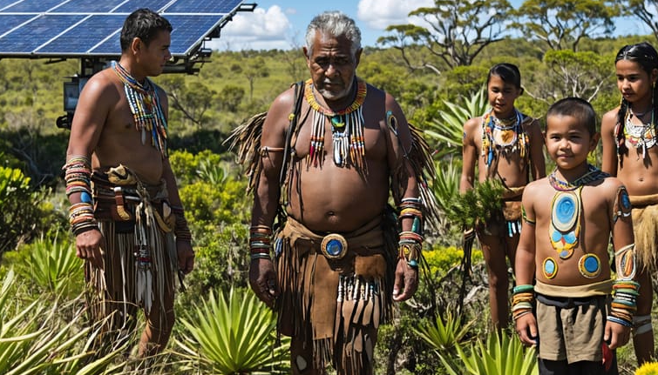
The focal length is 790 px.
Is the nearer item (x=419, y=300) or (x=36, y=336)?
(x=36, y=336)

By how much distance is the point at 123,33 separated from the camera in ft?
12.9

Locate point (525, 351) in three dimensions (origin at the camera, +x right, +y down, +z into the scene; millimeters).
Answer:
(1061, 888, 4246)

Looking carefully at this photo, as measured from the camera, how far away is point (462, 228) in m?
5.27

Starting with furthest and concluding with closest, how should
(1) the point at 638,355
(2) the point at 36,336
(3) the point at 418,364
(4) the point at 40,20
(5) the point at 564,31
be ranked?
(5) the point at 564,31
(4) the point at 40,20
(3) the point at 418,364
(1) the point at 638,355
(2) the point at 36,336

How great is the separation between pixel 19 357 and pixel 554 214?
2448 millimetres

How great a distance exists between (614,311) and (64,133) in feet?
70.5

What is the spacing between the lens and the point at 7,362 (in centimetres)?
340

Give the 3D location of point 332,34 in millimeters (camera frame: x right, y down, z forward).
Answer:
(15, -658, 3392)

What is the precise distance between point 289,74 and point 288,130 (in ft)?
141

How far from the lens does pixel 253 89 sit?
43946mm

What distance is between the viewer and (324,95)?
3.51 m

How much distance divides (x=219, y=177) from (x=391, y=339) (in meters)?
7.20

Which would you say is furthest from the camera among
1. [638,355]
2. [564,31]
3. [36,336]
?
[564,31]

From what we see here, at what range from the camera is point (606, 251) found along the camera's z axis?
11.2 ft

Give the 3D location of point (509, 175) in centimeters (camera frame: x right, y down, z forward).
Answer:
(115, -8, 503)

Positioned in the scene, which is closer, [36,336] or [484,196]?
[36,336]

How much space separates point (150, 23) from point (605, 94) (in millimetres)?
13196

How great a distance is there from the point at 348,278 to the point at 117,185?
1.25 meters

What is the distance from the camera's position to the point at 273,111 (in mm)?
3635

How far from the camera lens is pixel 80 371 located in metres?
3.54

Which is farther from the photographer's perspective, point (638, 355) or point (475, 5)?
point (475, 5)

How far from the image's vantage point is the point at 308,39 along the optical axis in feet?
11.4
